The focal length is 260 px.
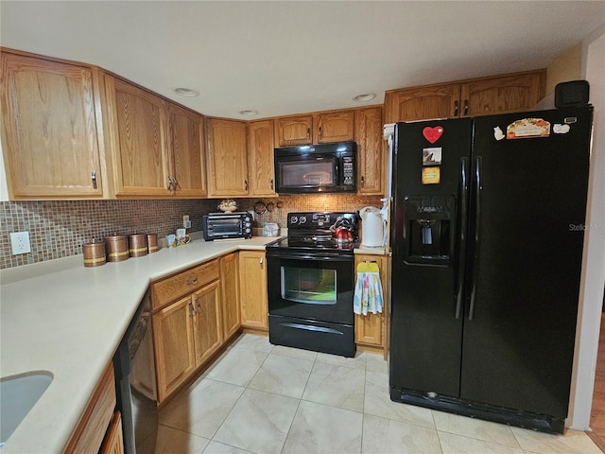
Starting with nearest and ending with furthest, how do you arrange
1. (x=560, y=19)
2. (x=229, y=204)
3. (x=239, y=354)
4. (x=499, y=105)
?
(x=560, y=19)
(x=499, y=105)
(x=239, y=354)
(x=229, y=204)

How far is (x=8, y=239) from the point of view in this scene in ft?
4.53

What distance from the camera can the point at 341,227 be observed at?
248cm

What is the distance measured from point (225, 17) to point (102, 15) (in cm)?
52

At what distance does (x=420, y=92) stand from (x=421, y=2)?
91 cm

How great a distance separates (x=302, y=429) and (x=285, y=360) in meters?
0.65

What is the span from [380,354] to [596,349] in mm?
1289

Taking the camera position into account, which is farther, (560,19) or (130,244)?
(130,244)

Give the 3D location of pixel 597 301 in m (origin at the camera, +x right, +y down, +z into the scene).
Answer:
(1.58, 0.40, 1.37)

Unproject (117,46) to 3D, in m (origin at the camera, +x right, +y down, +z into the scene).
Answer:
(-0.97, -0.94, 1.34)

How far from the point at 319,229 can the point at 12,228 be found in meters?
2.17

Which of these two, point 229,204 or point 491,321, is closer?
point 491,321

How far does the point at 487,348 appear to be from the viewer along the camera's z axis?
1.47 metres

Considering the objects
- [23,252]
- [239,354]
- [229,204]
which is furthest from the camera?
[229,204]

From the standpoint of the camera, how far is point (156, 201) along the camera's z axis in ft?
7.55

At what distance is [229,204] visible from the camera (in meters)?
2.73

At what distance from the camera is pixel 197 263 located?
1.81 metres

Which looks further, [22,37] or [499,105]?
[499,105]

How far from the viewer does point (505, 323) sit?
143cm

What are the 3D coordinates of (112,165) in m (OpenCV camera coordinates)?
(-1.19, -0.39, 1.61)

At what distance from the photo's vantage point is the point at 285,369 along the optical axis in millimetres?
1997

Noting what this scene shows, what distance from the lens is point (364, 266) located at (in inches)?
79.2

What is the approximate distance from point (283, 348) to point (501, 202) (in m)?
1.95
